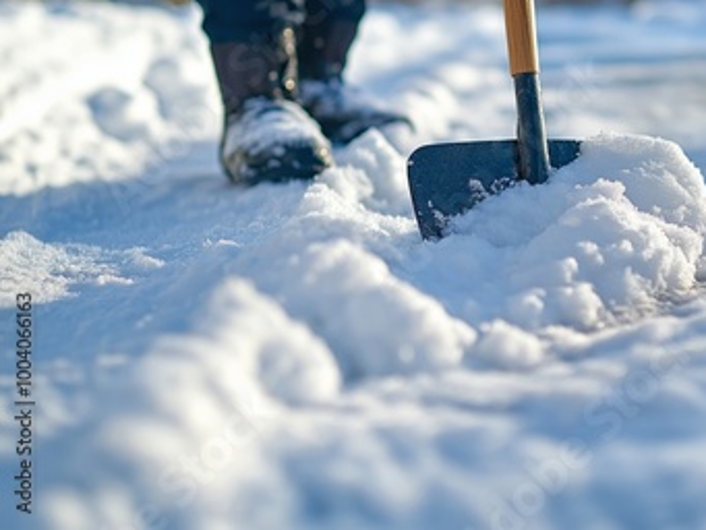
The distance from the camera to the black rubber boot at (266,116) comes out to 2.62 metres.
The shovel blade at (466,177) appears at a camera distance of 2.16 metres.
